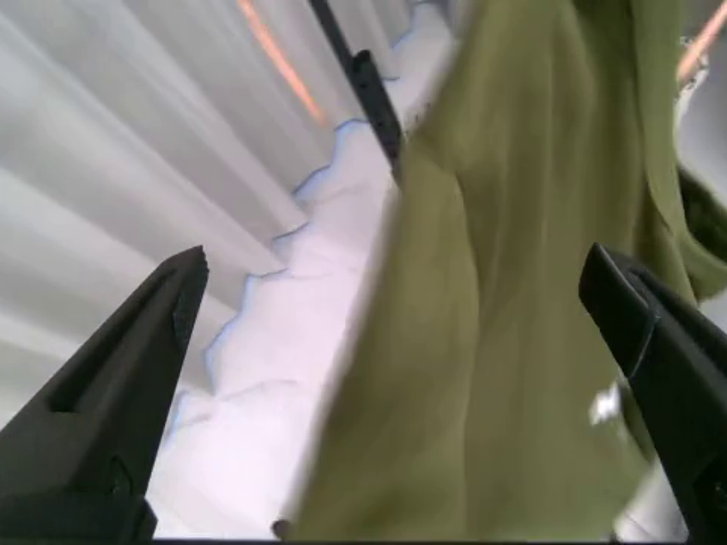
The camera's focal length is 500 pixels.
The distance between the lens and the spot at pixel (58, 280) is 40.6 inches.
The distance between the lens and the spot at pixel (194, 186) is 48.1 inches.
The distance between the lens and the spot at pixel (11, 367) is 39.5 inches.
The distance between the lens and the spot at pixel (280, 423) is 51.2 inches.
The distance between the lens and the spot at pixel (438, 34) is 69.8 inches.
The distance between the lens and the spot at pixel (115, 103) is 39.5 inches.
